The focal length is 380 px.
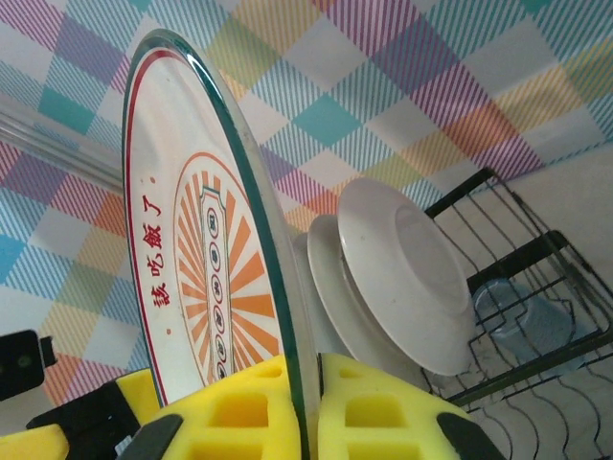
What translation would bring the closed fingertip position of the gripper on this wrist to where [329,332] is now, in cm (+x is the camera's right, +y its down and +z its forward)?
(2.1, 4.7, 21.6)

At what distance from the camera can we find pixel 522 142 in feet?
1.987

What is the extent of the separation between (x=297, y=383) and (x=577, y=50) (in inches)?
23.33

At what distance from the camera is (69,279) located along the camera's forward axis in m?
0.751

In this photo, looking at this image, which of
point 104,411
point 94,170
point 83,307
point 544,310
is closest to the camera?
point 104,411

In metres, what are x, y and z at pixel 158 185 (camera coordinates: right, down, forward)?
(-0.077, -0.024, 0.201)

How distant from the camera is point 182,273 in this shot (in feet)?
0.685

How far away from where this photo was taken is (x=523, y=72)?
50.6cm

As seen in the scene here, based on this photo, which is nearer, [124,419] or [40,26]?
[124,419]

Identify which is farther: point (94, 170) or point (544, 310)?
point (94, 170)

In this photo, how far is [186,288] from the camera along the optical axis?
208mm

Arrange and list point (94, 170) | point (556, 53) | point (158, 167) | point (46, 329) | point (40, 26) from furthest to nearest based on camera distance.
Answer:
point (94, 170), point (46, 329), point (40, 26), point (556, 53), point (158, 167)

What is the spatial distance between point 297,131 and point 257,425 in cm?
63.3

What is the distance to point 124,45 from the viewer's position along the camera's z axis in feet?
1.857

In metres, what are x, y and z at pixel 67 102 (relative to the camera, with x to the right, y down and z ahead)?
(-0.432, -0.238, 0.687)

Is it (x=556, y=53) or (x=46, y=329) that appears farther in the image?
(x=46, y=329)

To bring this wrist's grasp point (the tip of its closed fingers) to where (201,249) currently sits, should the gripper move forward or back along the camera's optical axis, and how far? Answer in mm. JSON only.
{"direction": "forward", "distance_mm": 83}

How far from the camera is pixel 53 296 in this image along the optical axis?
724 mm

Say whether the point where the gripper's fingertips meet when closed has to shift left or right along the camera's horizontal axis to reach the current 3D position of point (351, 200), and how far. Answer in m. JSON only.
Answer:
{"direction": "right", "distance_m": 0.041}

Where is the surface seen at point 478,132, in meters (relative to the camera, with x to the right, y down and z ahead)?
(0.285, -0.159, 0.605)

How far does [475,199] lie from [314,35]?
0.418 metres

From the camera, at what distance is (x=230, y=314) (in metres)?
0.157

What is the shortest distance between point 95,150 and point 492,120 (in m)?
0.771

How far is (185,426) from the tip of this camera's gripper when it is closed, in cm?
3.9

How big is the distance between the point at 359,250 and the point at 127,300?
0.680 metres

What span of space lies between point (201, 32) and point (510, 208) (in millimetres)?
563

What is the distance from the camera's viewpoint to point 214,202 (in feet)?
0.494
